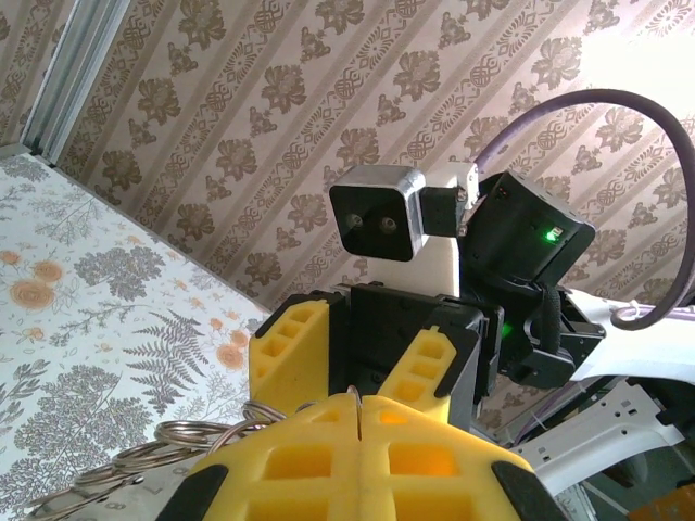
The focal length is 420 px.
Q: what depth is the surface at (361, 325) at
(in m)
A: 0.228 m.
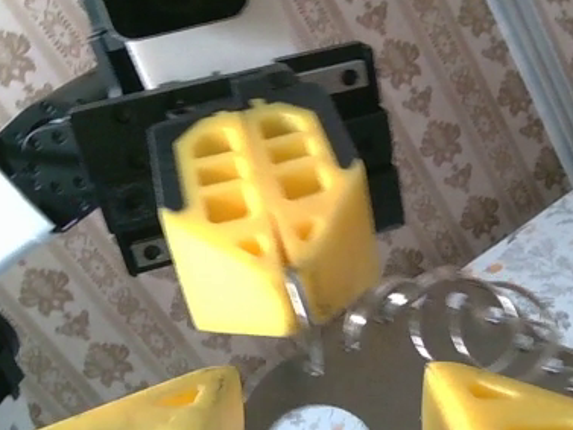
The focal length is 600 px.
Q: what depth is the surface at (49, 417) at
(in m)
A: 0.863 m.
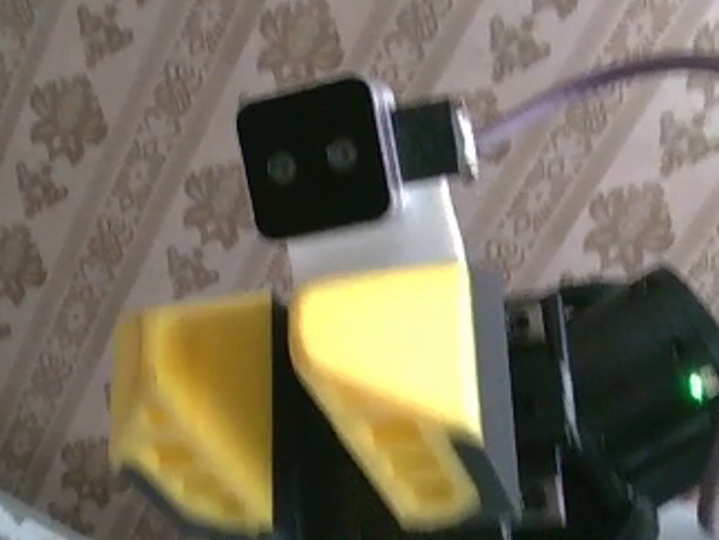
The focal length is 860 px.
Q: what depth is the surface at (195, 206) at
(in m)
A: 0.690 m.
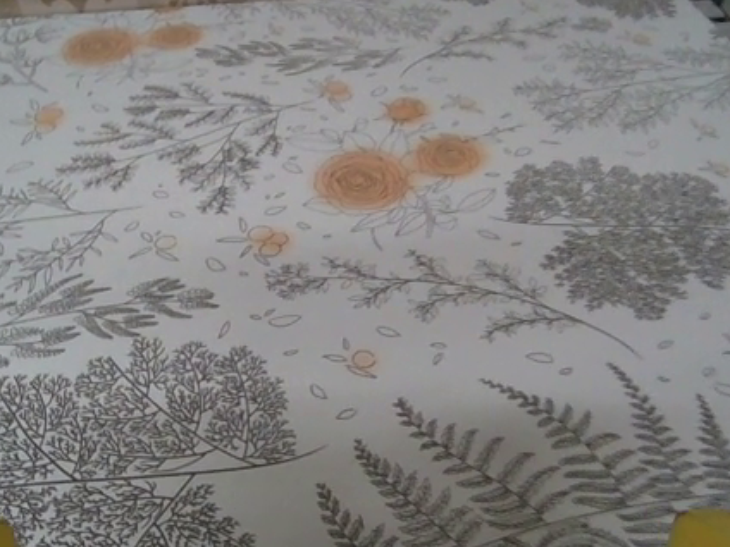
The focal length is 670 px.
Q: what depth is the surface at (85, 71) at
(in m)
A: 0.345 m.
